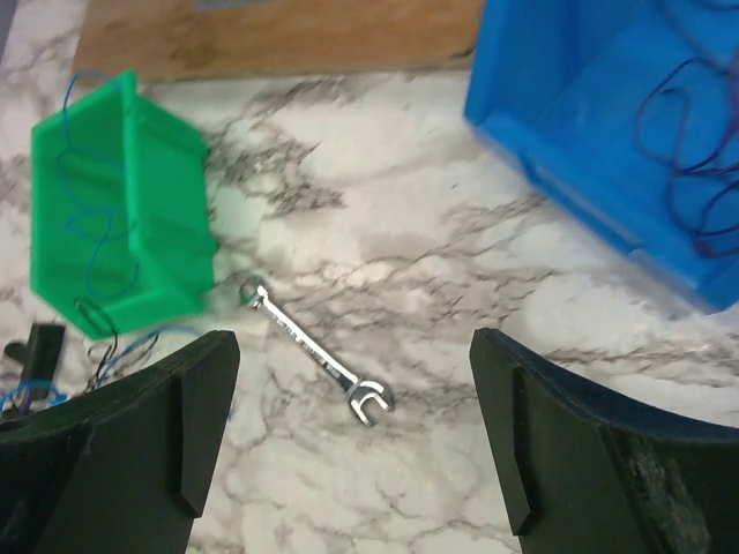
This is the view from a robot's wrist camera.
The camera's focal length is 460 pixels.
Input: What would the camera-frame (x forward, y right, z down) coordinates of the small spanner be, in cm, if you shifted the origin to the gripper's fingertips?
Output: (15.1, -0.2, 5.3)
